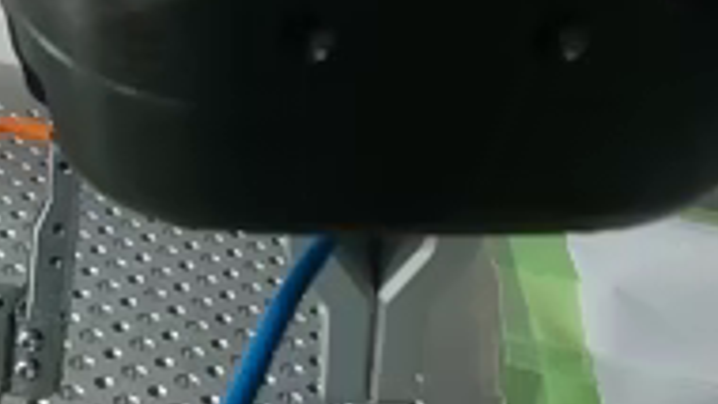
The surface at (648, 402) has a depth from the camera of 19.3 inches.
The distance between the lens and the surface at (546, 311) is 21.2 inches.
In the depth comparison of the surface at (175, 349) and the surface at (251, 243), the closer one is the surface at (175, 349).
